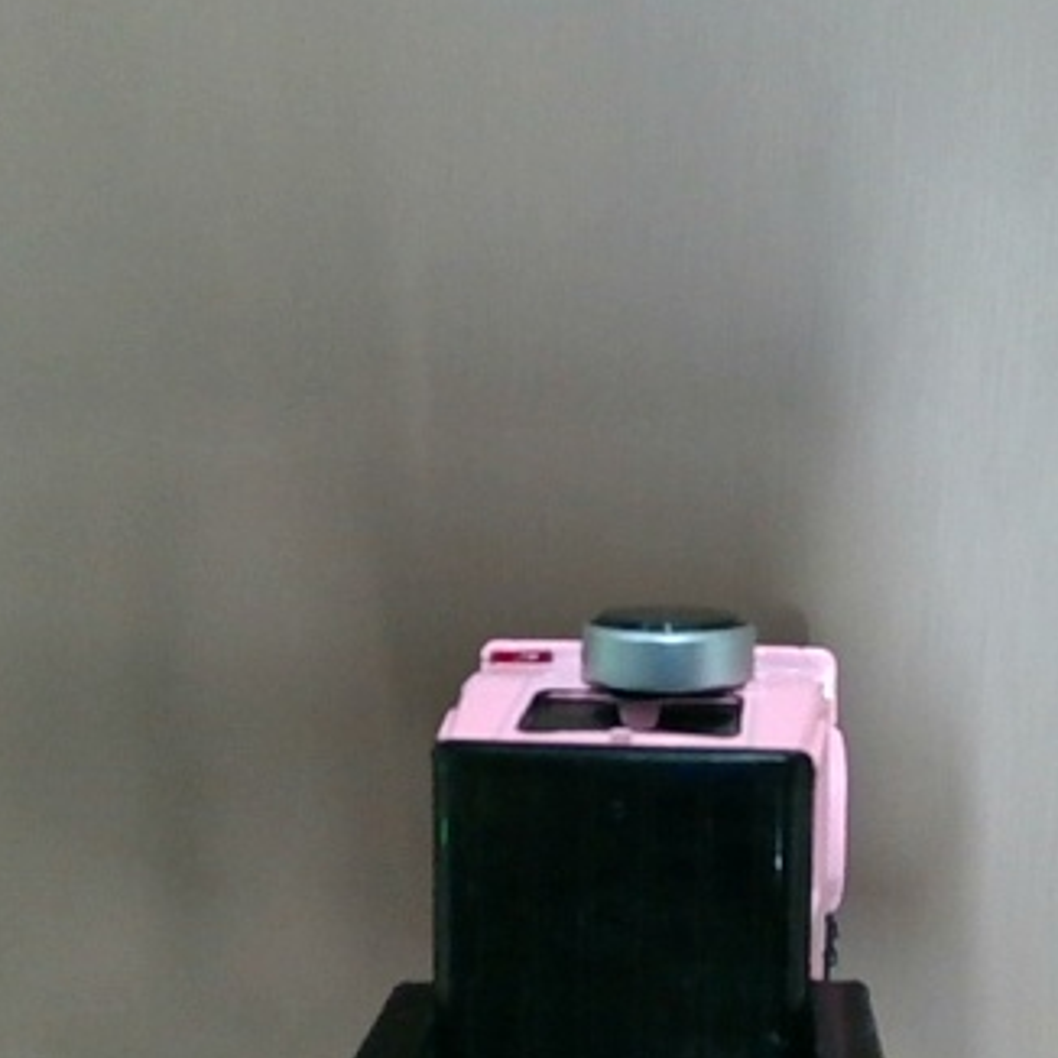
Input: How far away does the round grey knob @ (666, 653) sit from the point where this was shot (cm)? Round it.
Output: ~14 centimeters.
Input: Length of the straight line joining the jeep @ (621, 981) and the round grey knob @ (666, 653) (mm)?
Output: ~35 millimeters.
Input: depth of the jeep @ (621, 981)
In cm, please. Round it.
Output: ~13 centimeters.
